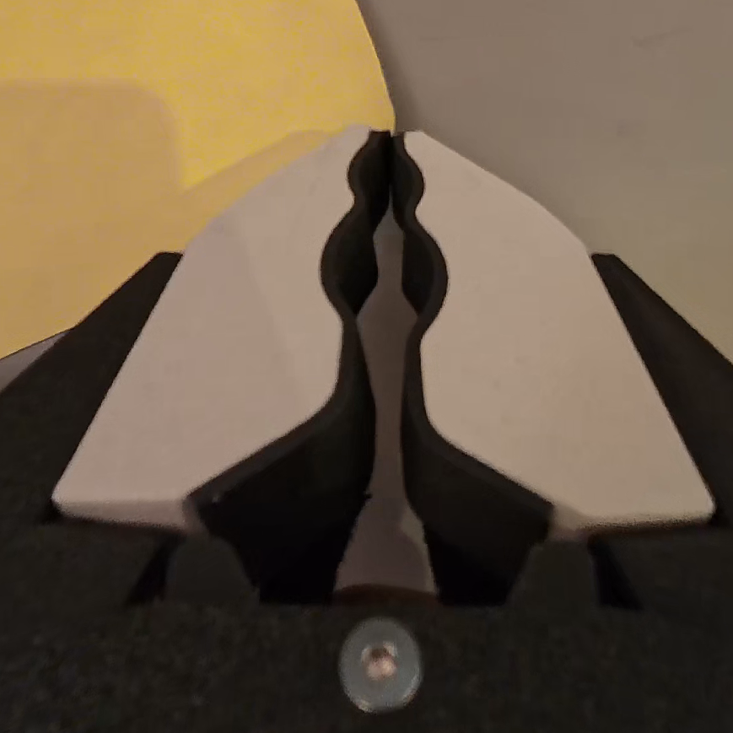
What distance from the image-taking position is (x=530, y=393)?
0.077 metres

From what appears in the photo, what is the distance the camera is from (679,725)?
5.3 centimetres

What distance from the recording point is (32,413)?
0.249ft

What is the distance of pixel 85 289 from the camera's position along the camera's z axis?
0.164 meters

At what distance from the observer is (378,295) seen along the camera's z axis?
0.164 metres
